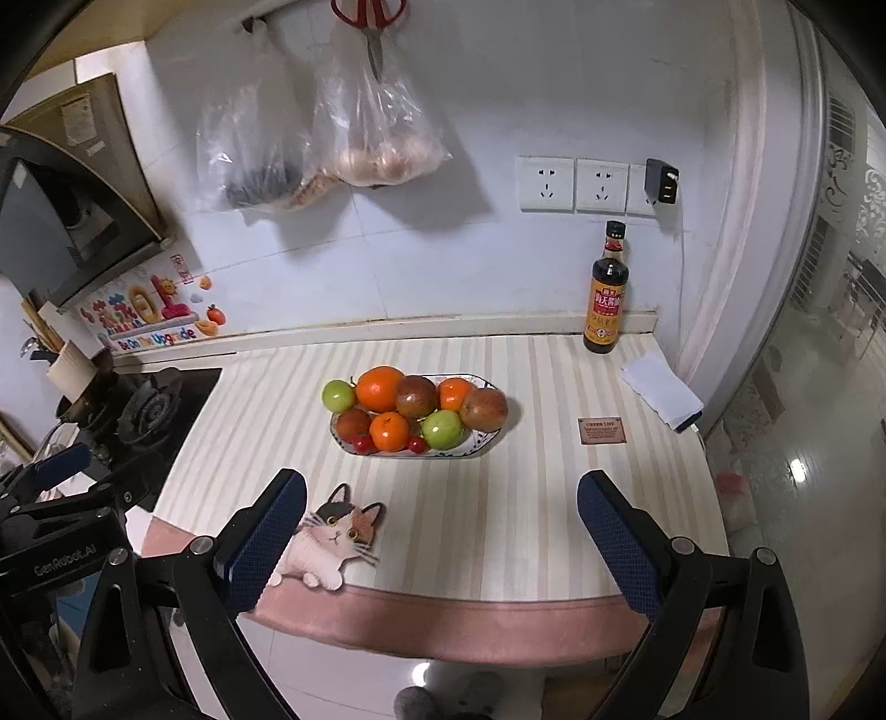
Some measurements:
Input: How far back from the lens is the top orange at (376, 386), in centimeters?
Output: 50.6 centimeters.
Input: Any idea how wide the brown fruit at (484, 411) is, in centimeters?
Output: 6.3 centimeters.
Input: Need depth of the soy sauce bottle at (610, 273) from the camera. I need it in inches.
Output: 18.6 inches.
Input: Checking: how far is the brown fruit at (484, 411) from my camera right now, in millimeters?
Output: 446 millimeters.
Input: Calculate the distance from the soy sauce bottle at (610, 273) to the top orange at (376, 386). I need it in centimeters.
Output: 40.3 centimeters.
